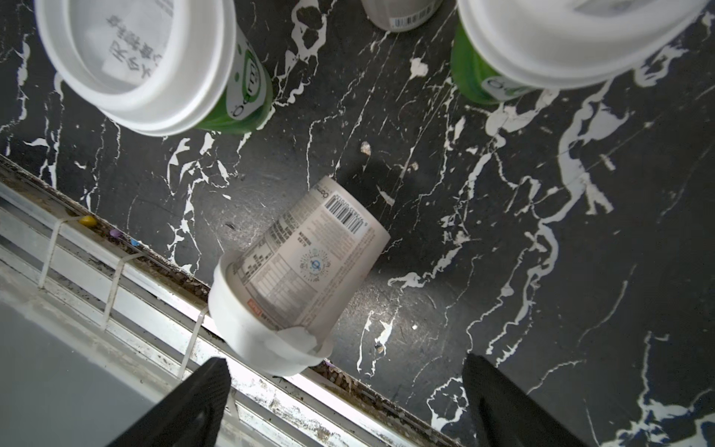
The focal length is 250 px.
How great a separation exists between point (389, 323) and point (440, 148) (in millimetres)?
110

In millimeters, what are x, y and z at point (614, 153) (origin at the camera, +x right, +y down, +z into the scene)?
(148, -37, 138)

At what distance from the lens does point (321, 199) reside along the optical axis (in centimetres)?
11.8

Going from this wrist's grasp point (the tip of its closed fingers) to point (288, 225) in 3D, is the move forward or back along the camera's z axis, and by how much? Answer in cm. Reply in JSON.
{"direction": "forward", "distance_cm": 2.2}

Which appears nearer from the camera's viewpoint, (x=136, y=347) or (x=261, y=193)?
(x=261, y=193)

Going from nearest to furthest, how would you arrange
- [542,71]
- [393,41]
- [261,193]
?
[542,71] → [393,41] → [261,193]

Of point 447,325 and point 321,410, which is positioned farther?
point 321,410

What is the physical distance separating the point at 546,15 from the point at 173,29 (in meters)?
0.12

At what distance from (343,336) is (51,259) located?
0.25m

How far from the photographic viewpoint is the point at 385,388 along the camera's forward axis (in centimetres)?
17.4

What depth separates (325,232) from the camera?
0.11m

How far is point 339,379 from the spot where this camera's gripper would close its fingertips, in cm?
11.0

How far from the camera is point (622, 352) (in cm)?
14.9

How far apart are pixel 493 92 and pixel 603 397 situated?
0.18 metres

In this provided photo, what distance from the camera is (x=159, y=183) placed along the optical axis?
0.596 feet

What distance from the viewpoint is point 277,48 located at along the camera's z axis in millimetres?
157

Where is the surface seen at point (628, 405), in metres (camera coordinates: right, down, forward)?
(0.172, 0.101, 0.152)

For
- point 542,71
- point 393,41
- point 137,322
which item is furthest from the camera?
point 137,322

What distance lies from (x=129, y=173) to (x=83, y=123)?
0.05 m

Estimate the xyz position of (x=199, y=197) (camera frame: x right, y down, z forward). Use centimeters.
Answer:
(-10.4, -1.9, 17.8)

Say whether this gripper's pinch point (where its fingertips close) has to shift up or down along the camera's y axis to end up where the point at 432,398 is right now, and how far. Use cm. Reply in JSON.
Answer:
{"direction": "down", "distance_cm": 5.8}

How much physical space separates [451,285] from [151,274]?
0.22 meters

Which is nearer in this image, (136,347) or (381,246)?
(381,246)

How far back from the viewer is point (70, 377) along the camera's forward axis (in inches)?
8.46

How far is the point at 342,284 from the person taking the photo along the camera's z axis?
11.7cm

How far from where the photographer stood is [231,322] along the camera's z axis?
105mm

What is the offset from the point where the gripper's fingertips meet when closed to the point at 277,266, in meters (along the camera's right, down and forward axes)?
(-0.031, -0.034, 0.016)
